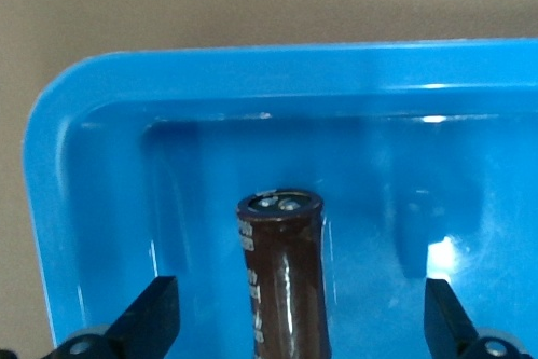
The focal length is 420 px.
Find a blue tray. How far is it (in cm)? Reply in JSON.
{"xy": [510, 160], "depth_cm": 14.9}
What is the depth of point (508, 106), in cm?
14.3
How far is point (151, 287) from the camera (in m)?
0.139
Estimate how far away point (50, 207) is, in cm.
13.3
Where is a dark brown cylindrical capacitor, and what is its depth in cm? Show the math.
Location: (279, 220)
Edge pixels: (249, 289), (323, 285)
Apparent size = sqrt((323 - 249)^2 + (289 - 285)^2) = 74 px
Actual size ≈ 2.5 cm
Depth = focal length * actual size / apparent size = 420 * 2.5 / 74 = 14.2 cm
